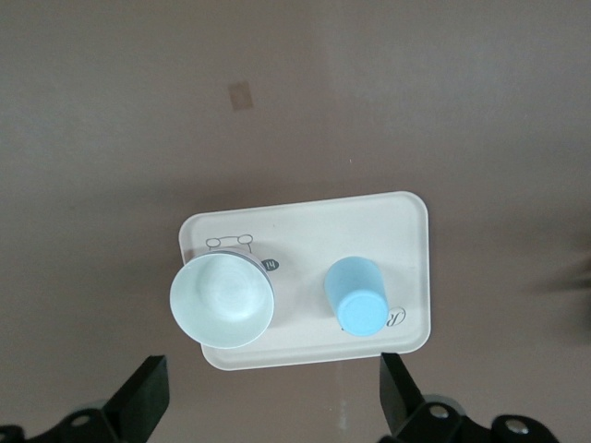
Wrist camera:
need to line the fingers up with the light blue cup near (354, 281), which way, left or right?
Right
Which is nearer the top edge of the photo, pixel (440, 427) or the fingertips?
The fingertips
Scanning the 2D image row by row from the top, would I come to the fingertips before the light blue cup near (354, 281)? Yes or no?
No
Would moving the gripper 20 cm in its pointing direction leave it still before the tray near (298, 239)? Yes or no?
Yes
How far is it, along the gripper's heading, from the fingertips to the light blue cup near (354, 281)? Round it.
9 in
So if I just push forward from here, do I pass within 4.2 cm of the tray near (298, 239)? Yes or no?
Yes
